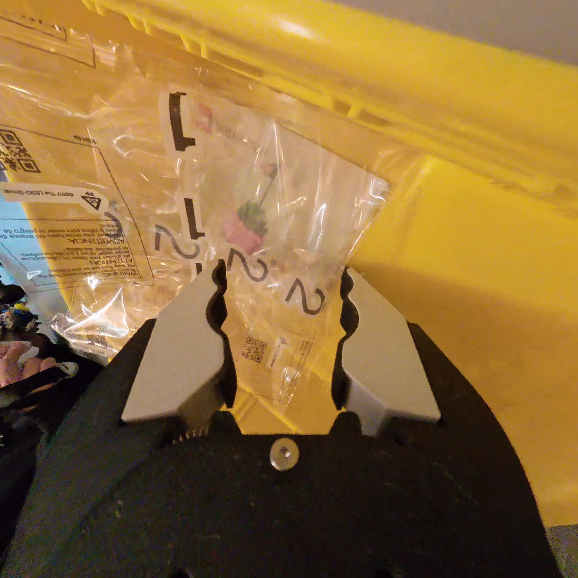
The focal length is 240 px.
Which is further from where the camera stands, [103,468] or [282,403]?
[282,403]

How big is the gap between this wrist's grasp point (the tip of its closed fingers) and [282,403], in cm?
11.4

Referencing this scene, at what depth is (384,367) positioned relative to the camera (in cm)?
7.3

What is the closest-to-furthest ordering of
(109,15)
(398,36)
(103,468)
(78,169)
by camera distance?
1. (398,36)
2. (103,468)
3. (109,15)
4. (78,169)

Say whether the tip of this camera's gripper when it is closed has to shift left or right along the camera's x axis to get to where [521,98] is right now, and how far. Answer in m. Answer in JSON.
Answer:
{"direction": "right", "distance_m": 0.026}

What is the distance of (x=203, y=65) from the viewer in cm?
12.7

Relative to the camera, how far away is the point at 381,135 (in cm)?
11.2

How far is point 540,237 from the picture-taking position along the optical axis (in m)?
0.102

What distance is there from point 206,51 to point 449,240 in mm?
124

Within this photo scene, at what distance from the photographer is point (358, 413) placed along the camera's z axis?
71mm

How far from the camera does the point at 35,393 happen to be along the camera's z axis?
1.243 feet

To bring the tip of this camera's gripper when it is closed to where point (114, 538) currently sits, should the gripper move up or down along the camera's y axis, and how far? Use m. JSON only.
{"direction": "down", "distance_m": 0.055}

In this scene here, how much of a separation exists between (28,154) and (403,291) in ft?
0.690

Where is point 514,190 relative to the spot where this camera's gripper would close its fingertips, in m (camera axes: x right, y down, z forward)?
(0.092, -0.026, -0.053)

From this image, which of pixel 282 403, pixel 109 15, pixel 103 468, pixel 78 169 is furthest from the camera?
pixel 282 403

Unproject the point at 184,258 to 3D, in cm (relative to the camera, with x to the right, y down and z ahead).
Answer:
(-7.2, -2.1, 16.7)

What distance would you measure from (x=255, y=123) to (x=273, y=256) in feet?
0.245

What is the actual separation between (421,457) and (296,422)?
0.502 feet

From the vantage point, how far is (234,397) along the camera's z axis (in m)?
0.077

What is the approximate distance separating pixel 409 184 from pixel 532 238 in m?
0.056

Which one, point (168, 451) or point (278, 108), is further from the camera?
point (278, 108)

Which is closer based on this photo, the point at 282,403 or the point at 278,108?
the point at 278,108

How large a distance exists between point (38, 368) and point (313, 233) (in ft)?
1.716

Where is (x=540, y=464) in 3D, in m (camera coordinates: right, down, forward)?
(0.115, 0.080, 0.111)

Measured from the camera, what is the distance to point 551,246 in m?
0.101

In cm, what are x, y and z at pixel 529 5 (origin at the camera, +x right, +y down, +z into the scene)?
(7.9, -9.3, 8.0)

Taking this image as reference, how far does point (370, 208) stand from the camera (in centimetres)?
12.9
